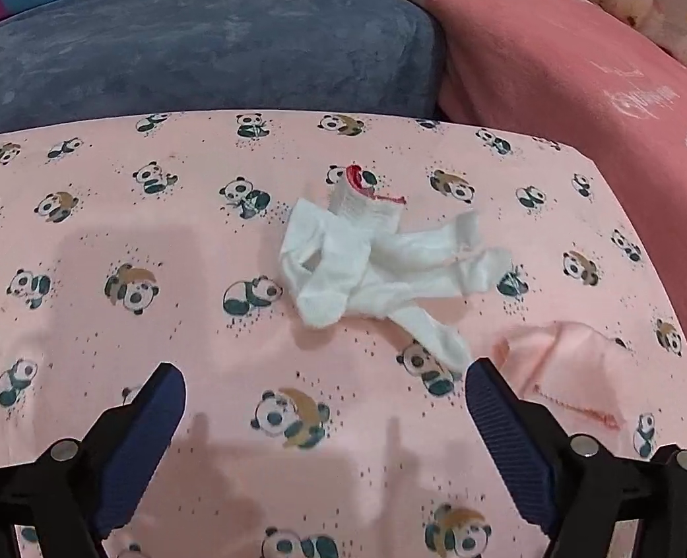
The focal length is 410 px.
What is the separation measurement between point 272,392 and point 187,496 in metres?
0.066

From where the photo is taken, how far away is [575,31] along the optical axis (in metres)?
0.473

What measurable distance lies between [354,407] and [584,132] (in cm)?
42.0

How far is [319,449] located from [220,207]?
0.514 feet

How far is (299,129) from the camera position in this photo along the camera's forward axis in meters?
0.299

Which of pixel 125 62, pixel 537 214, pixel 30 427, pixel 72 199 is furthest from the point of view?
pixel 125 62

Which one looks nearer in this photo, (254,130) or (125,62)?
(254,130)

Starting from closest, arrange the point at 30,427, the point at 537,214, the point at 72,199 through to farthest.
1. the point at 30,427
2. the point at 72,199
3. the point at 537,214

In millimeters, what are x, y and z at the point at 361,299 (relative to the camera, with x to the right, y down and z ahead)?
(9, 10, 198)

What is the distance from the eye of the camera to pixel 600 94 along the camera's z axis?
0.371m

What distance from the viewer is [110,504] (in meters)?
0.062

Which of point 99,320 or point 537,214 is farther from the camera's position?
point 537,214

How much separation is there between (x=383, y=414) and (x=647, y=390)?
193mm

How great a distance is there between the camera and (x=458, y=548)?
0.520ft

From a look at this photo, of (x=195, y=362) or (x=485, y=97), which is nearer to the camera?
(x=195, y=362)

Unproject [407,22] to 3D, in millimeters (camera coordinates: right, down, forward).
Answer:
(99, -378, 512)

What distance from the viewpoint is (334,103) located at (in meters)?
0.524

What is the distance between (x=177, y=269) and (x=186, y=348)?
5.0cm

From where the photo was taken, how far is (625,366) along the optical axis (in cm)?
22.4

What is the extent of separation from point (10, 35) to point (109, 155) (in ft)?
1.371

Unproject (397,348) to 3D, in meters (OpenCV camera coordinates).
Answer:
(0.029, 0.037, 0.212)

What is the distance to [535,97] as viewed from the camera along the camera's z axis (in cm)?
44.2

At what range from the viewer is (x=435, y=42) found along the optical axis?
21.43 inches
